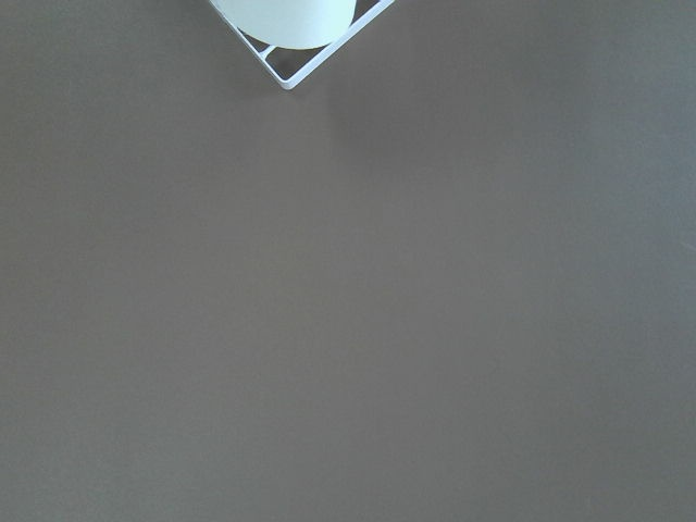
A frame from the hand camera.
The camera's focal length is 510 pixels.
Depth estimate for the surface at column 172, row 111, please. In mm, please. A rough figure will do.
About 357 mm.

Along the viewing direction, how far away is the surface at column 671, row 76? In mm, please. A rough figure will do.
About 352 mm.

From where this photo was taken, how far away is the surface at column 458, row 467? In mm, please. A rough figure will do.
About 351 mm.

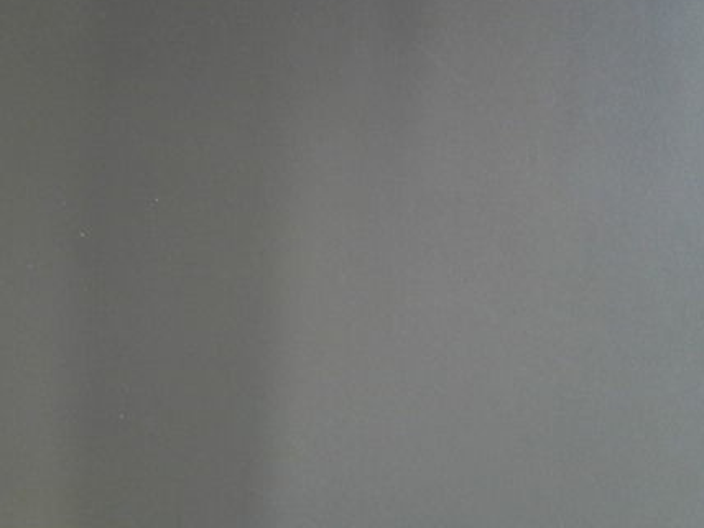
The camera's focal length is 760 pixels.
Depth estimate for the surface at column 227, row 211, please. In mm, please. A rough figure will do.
About 340 mm.

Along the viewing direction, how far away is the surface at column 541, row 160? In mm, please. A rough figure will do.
About 328 mm.

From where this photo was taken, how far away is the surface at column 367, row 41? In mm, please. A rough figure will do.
About 326 mm.

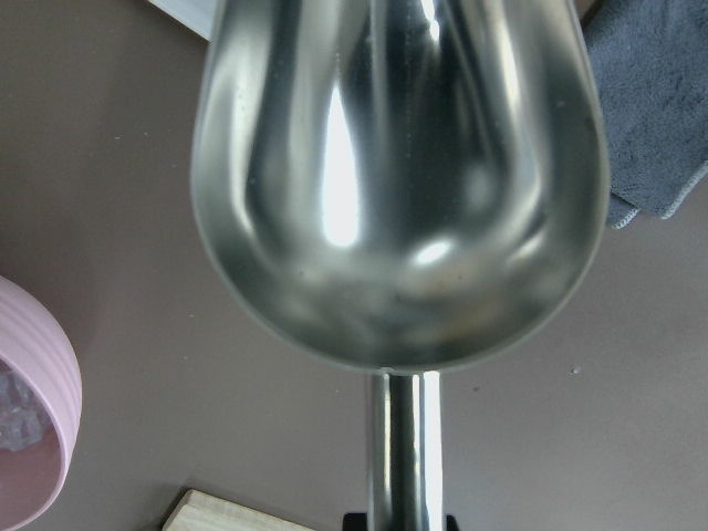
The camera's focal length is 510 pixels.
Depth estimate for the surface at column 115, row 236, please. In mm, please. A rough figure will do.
About 340 mm.

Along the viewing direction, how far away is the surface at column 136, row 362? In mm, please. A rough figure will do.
About 391 mm.

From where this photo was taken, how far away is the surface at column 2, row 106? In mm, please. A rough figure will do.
About 299 mm.

